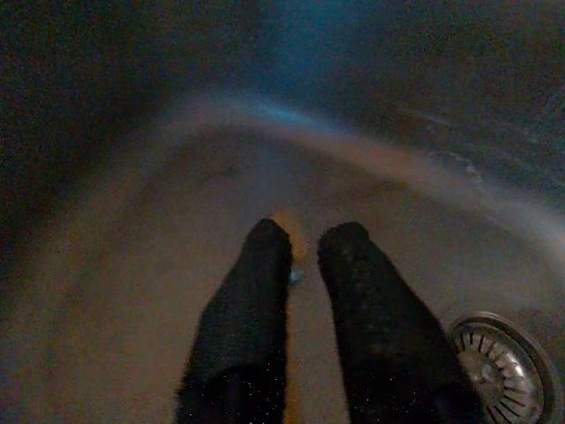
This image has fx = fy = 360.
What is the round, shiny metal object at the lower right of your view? A sink drain strainer
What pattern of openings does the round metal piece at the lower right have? Slots radiating from the centre
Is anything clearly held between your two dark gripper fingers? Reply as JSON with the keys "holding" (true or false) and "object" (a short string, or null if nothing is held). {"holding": false, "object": null}
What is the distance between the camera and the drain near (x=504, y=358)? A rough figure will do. 260 mm
